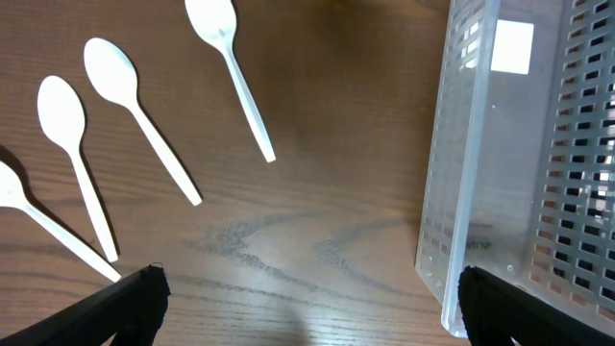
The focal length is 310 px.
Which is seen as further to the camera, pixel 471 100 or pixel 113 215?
pixel 113 215

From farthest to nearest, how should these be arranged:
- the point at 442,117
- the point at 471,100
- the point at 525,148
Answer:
the point at 525,148, the point at 442,117, the point at 471,100

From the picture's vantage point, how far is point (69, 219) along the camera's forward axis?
0.274 meters

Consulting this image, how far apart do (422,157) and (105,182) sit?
0.283 metres

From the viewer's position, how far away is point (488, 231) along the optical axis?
286 mm

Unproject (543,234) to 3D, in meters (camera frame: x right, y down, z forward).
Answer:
(0.207, 0.054, 0.274)

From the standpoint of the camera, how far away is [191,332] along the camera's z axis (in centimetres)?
28.3

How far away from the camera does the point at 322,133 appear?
27.8 centimetres

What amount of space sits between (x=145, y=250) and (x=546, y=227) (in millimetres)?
354

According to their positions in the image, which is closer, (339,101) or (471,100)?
(471,100)

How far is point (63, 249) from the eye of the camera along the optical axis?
0.275m

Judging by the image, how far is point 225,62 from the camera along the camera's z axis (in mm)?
271

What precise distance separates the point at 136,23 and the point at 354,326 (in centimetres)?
33.2

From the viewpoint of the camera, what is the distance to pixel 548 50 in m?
0.278

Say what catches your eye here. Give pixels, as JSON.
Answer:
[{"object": "clear bin", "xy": [519, 163]}]

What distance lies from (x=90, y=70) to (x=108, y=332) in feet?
0.901

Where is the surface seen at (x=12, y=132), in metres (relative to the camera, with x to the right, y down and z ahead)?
(-0.257, -0.036, 0.268)

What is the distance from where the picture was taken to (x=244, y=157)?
27.6cm
